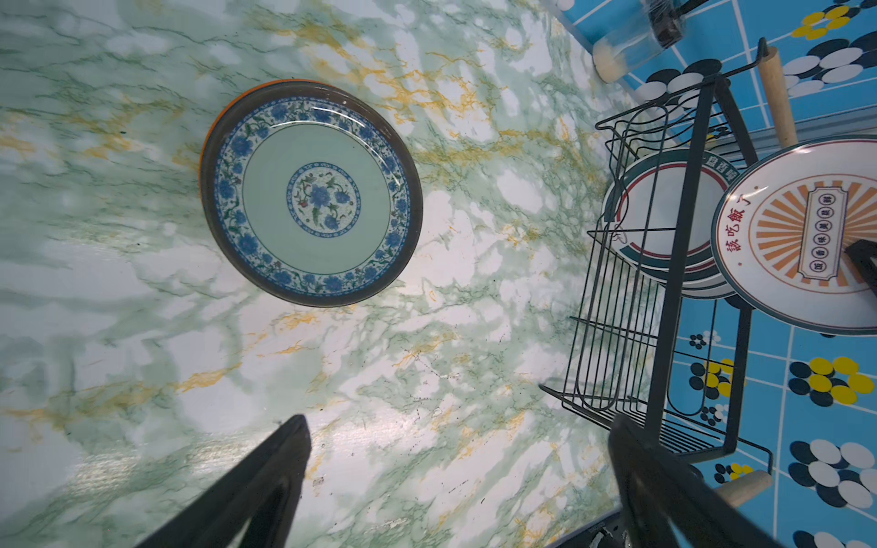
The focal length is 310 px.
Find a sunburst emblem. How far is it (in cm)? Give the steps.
Position in the image: (796, 238)
Edges: (813, 177), (813, 290)
Apparent size = 290 - 177 = 113 px
True size ≈ 11.8 cm
Depth = focal length * true size / apparent size = 310 * 11.8 / 113 = 32.4 cm
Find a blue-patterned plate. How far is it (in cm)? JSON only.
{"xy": [310, 195], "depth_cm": 22.9}
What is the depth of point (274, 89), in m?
0.206
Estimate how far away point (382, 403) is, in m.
0.295
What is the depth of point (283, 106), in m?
0.212
